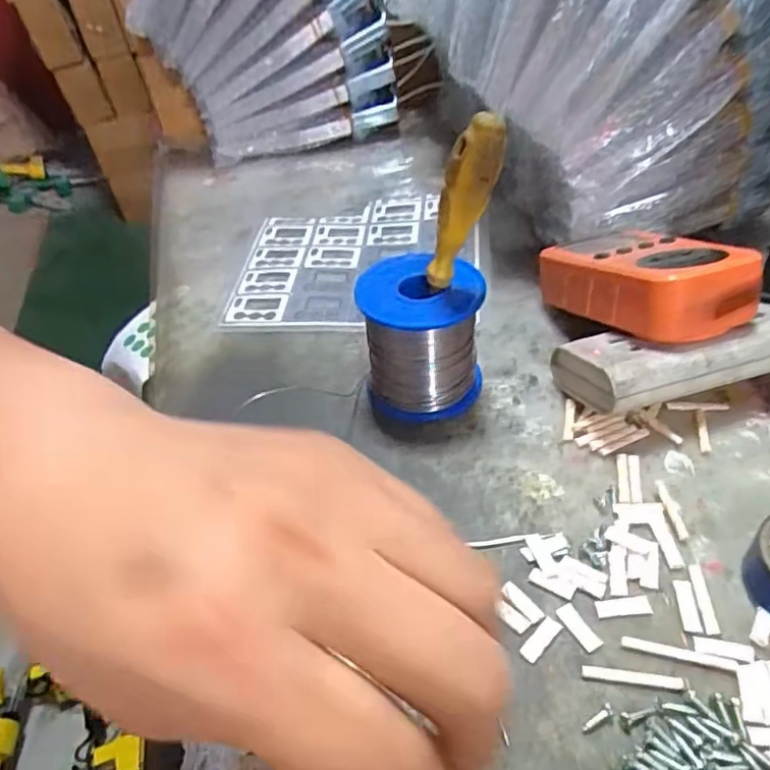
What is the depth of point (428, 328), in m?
0.305
